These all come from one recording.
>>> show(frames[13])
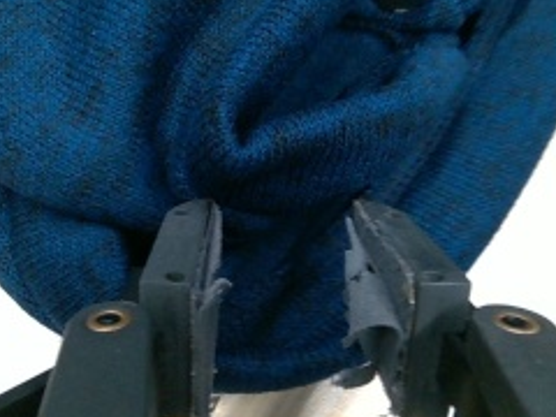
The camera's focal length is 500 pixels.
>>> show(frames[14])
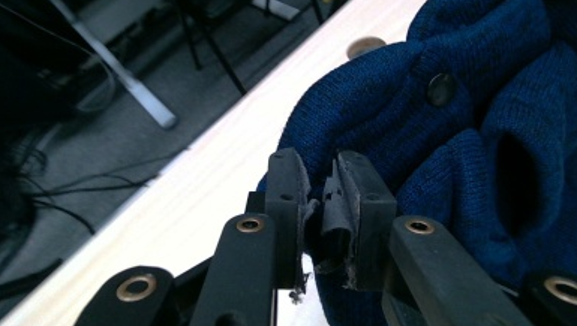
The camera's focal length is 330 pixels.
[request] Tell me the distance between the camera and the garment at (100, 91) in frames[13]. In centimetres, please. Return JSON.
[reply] {"value_cm": 9.3}
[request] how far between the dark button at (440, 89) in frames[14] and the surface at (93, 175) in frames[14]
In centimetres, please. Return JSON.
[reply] {"value_cm": 154.2}
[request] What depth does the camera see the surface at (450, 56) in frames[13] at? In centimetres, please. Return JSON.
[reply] {"value_cm": 11.8}
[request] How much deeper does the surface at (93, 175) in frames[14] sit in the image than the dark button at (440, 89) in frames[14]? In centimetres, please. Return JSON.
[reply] {"value_cm": 125.7}
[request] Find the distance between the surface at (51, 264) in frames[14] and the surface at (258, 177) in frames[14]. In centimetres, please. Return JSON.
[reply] {"value_cm": 124.9}
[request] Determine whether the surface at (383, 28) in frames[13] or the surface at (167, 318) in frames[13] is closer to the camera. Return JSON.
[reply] {"value": "surface at (167, 318) in frames[13]"}
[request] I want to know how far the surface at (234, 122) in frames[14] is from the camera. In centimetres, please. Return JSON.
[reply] {"value_cm": 40.6}
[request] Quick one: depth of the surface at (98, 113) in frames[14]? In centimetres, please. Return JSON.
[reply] {"value_cm": 159.0}
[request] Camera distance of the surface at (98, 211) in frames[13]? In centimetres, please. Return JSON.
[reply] {"value_cm": 9.5}
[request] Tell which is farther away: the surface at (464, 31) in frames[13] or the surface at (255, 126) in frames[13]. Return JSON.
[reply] {"value": "surface at (464, 31) in frames[13]"}
